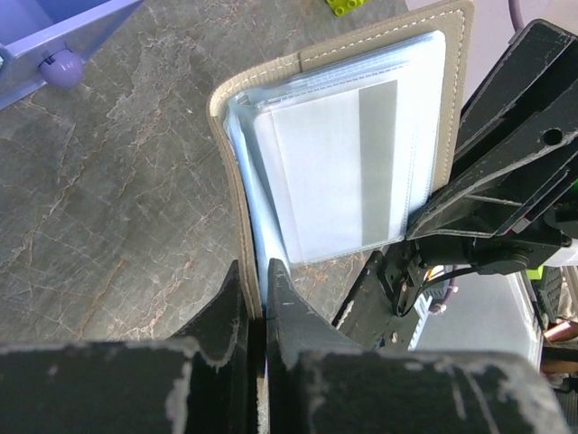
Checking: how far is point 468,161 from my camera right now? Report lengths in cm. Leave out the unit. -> 20.7
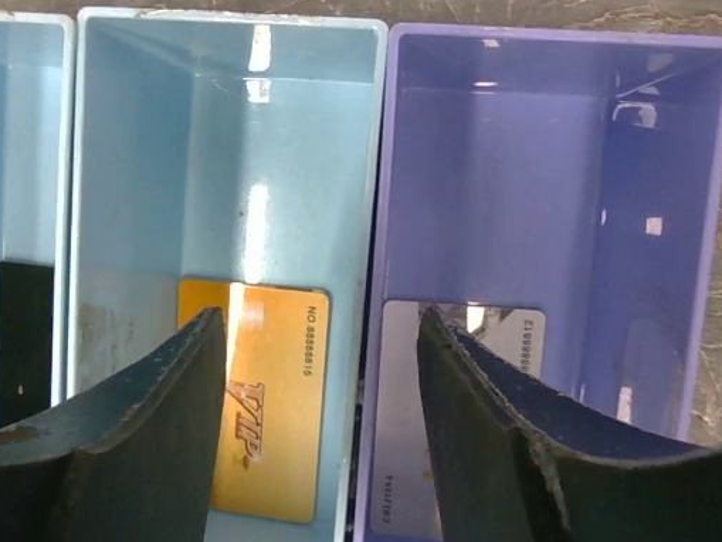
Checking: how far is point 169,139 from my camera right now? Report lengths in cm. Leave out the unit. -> 19.3
